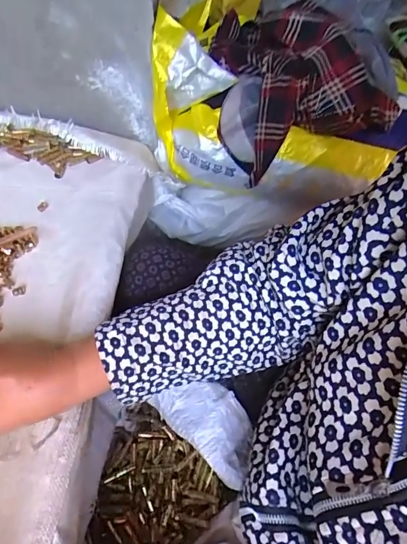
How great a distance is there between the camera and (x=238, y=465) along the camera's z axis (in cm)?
45.2

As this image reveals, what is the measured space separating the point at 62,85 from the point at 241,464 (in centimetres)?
56.4

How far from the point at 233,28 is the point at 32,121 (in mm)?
314

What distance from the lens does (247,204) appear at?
665mm

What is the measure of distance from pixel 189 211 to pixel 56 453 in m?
0.460

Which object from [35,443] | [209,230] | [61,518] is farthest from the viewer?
[209,230]

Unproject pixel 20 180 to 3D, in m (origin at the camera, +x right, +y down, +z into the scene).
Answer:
(-0.254, -0.128, 0.547)

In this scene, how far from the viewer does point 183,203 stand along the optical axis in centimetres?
69.4

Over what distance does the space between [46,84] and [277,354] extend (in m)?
0.493

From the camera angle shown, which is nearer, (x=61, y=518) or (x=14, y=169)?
(x=61, y=518)

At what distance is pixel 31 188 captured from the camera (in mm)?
538

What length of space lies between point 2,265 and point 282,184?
15.82 inches

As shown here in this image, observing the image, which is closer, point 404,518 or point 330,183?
point 404,518

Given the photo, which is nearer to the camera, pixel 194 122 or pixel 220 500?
pixel 220 500

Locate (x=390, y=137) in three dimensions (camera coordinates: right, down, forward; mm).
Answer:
(275, -198, 590)

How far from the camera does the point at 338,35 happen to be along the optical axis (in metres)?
0.509

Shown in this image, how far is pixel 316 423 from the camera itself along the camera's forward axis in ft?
0.984

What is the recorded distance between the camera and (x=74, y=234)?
1.606 feet

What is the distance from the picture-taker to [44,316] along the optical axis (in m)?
0.416

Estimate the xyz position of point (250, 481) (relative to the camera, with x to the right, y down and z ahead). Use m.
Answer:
(0.039, 0.176, 0.338)

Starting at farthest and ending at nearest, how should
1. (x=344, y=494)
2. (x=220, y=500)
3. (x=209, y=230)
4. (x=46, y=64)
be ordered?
(x=209, y=230)
(x=46, y=64)
(x=220, y=500)
(x=344, y=494)

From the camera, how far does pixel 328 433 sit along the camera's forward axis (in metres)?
0.283

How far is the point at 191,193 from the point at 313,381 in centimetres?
45.5
